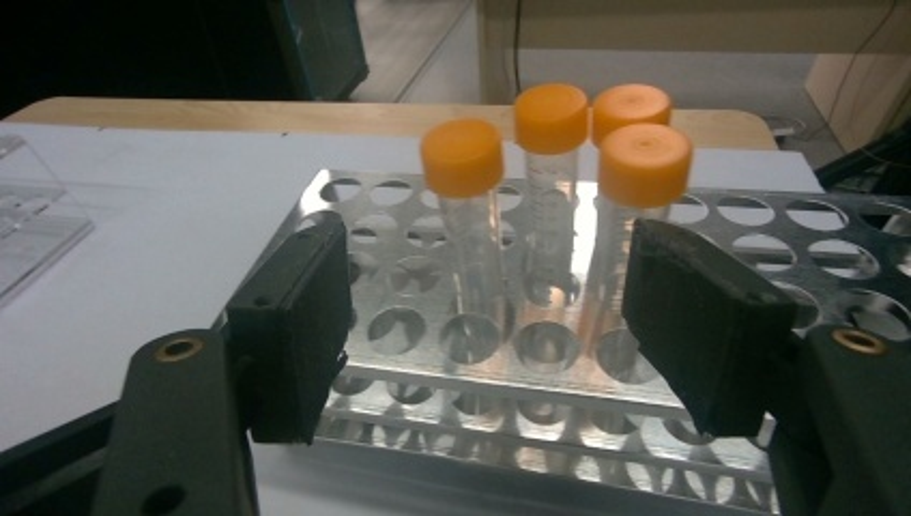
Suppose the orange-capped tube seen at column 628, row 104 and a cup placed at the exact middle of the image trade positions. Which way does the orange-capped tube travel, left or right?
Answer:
Left.
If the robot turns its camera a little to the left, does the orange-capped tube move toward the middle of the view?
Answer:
No.
